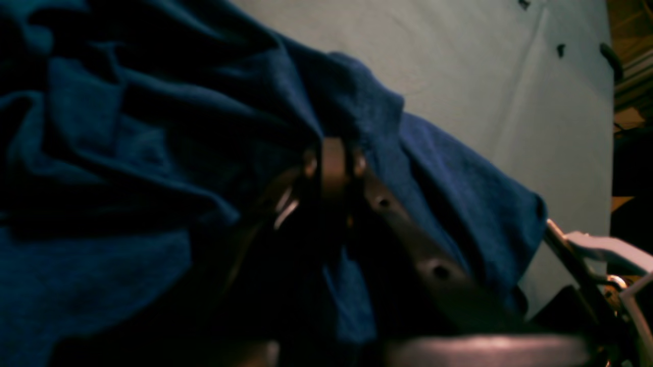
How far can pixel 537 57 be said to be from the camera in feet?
1.035

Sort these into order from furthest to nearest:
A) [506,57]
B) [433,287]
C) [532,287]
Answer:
[506,57]
[532,287]
[433,287]

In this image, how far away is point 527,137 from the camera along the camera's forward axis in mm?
262

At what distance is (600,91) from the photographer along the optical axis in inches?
13.97

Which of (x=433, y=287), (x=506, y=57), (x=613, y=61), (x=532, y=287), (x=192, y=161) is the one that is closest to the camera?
(x=433, y=287)

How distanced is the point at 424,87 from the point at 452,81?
0.036 metres

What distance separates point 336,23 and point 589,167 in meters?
0.299

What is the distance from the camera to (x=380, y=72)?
0.214 meters

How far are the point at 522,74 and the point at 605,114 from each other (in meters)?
0.151

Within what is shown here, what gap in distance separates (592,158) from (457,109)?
18.8 centimetres

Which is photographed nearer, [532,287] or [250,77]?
[250,77]

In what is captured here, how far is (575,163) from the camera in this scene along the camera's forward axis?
0.281m

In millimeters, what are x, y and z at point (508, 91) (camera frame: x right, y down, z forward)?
(175, -94, 273)

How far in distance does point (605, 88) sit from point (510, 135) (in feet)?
0.807

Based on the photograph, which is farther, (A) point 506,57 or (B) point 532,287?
(A) point 506,57

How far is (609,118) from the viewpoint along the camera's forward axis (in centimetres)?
34.3

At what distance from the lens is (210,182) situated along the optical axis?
128 mm

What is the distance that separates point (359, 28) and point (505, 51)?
0.179m

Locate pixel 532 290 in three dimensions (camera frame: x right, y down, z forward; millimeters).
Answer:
(153, 79, 210)

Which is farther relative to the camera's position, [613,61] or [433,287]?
[613,61]

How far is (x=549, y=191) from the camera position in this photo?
25.1cm

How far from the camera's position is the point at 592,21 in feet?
1.355

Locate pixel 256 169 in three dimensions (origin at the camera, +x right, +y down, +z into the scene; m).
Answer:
(-0.036, -0.008, 0.132)
